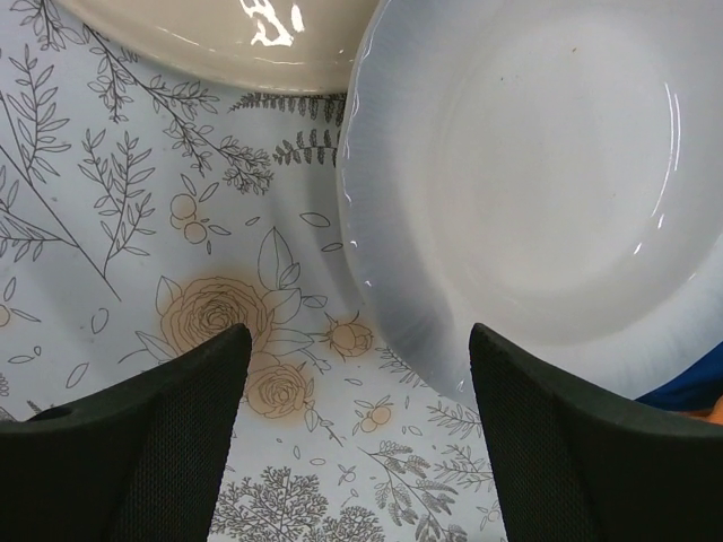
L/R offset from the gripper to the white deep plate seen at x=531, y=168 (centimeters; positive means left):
-7.3
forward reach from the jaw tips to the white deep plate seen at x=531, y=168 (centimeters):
7.5
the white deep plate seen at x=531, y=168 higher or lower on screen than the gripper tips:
higher
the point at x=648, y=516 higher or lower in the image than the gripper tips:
lower
